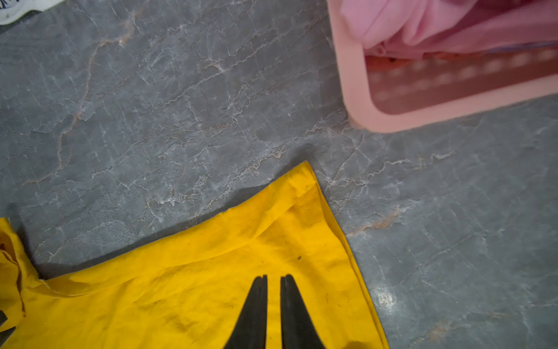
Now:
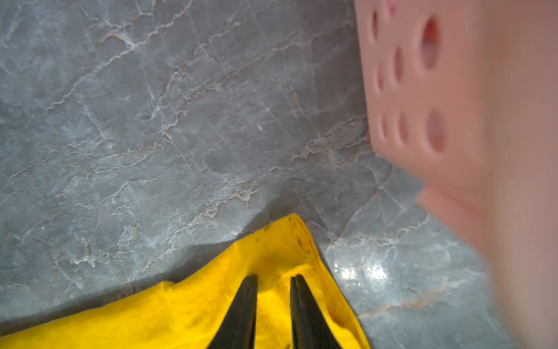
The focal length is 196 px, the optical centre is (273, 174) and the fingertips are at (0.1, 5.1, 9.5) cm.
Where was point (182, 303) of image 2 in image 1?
[236, 219]
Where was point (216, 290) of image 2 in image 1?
[257, 213]
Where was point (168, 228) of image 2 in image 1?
[227, 176]
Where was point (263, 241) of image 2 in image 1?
[287, 182]
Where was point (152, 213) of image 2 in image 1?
[219, 167]
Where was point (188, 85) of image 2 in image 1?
[250, 91]
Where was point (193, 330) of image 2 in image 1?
[241, 237]
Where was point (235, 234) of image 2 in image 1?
[270, 179]
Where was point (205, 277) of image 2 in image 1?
[251, 203]
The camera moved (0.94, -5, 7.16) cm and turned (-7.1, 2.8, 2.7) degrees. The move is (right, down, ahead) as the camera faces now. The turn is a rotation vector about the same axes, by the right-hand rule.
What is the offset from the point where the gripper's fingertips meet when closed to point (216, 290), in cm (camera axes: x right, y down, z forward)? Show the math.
In image 1: (257, 213)
Lens distortion: small
With the camera's turn undone = (257, 213) rotated by (7.1, -2.8, -2.7) degrees = (249, 189)
Parallax in y = 189 - 290 = -101 px
Pixels from centre = 189 - 174 = 15 px
Depth = (focal length · move down - pixels from centre · move ahead) / parallax = (196 · (-5) - 15 · 7.16) / (-101) = (-980 - 107.4) / (-101) = -1087.4 / (-101) = 10.8 cm
Right of the camera ≈ -3.2 cm
Down from the camera ≈ 6.0 cm
Offset = (right, down, depth) - fingertips = (-3.2, 6.0, 10.8) - (0.1, 5.1, 9.5) = (-3.3, 0.9, 1.3) cm
Would closing now pinch that exact spot? maybe
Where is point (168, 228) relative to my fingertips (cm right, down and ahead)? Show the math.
In image 1: (227, 176)
Lens distortion: small
With the camera's turn undone = (227, 176) rotated by (7.1, -2.8, -2.7) degrees = (216, 154)
Parallax in y = 154 - 228 = -74 px
Pixels from centre = 154 - 174 = -20 px
Depth = (focal length · move down - pixels from centre · move ahead) / parallax = (196 · (-5) - (-20) · 7.16) / (-74) = (-980 - (-143.2)) / (-74) = -836.8 / (-74) = 11.3 cm
Right of the camera ≈ -6.1 cm
Down from the camera ≈ 2.9 cm
Offset = (right, down, depth) - fingertips = (-6.1, 2.9, 11.3) - (0.1, 5.1, 9.5) = (-6.2, -2.2, 1.8) cm
Would closing now pinch that exact spot? no
